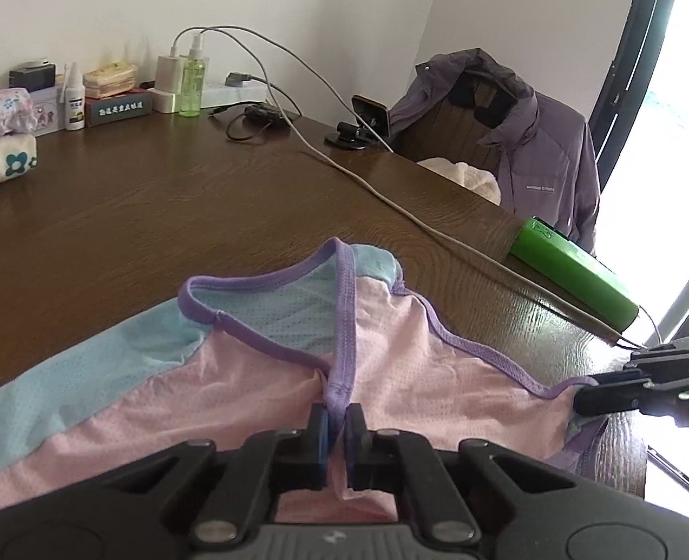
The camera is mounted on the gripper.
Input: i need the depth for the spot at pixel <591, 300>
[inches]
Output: The depth is 14.4 inches.
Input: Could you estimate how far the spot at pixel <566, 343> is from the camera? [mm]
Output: That's 299 millimeters.
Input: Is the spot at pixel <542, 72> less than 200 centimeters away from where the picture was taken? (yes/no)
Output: yes
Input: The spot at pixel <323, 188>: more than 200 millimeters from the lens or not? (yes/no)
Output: yes
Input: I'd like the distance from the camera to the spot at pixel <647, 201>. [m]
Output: I'd estimate 1.026 meters.
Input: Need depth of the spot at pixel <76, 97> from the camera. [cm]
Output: About 40.7 centimeters from the camera.
